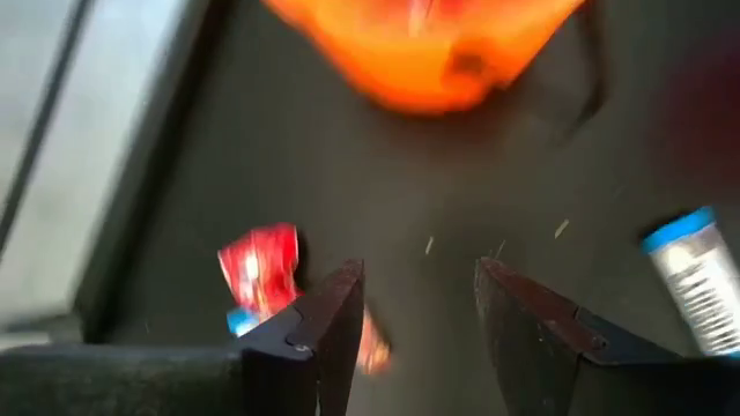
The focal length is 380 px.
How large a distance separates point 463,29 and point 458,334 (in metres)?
0.193

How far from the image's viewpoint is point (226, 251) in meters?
0.288

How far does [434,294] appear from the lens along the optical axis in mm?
259

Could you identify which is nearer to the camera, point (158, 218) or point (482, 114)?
point (482, 114)

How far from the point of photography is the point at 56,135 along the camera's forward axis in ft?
1.080

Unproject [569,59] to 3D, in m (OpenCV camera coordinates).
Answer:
(0.130, -0.101, 0.246)

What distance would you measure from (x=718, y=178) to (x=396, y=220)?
0.204 meters

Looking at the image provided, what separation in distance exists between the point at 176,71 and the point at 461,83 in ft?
0.751

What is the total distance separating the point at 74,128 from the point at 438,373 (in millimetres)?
365

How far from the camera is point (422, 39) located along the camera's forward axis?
0.142m

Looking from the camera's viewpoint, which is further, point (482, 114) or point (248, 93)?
point (248, 93)

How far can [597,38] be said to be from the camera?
0.243m

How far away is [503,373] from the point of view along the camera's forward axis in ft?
0.271

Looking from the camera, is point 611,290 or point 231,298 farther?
point 231,298

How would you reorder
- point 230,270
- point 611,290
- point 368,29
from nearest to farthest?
point 368,29 < point 611,290 < point 230,270

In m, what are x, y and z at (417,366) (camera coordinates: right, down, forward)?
(0.031, 0.108, 0.261)

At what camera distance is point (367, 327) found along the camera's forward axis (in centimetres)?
26.3

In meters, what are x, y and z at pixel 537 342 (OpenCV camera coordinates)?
(0.030, 0.024, 0.069)

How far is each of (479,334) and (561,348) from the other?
0.677 feet

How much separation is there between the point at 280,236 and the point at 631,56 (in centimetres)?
26.5

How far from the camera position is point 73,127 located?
32.5 centimetres

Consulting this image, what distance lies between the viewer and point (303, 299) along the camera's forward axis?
77mm

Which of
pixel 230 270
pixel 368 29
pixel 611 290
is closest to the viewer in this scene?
pixel 368 29
